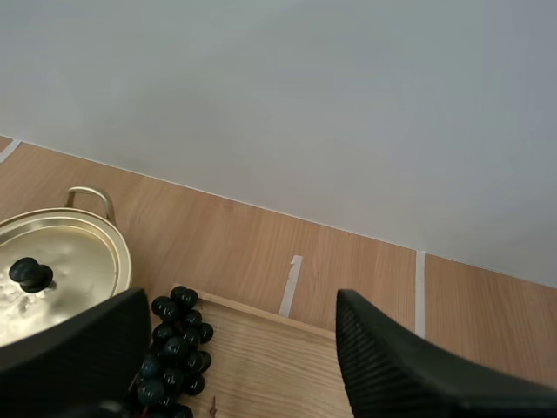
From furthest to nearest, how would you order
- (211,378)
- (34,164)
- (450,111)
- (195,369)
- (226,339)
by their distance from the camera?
(34,164) → (226,339) → (211,378) → (195,369) → (450,111)

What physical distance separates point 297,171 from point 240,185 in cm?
9.0

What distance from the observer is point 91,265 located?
1.101 feet

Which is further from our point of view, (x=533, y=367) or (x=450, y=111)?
(x=533, y=367)

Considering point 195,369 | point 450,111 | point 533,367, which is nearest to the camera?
point 450,111

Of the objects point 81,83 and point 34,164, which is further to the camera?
point 34,164

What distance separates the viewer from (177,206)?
1.543 feet

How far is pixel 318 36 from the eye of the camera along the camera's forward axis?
27.0 centimetres

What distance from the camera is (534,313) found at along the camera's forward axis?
434mm

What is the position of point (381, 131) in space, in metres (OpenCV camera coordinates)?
(0.099, -0.079, 0.330)

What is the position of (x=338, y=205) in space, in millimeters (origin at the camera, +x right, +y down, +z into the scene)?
(75, -8, 437)

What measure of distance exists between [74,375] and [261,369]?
0.308 metres

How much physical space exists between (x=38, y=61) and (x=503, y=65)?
45.5 cm

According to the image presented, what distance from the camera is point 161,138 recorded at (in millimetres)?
421

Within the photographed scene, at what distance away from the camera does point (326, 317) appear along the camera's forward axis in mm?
403

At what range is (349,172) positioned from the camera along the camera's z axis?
38.5 centimetres

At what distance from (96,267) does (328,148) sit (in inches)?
10.56

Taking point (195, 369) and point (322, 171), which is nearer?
point (195, 369)

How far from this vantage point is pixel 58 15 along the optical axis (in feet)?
1.035

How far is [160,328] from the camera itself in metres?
0.328

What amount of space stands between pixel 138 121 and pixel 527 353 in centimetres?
54.7

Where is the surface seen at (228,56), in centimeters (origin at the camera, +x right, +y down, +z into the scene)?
(-4.7, -14.2, 30.5)

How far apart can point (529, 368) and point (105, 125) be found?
59.5 centimetres
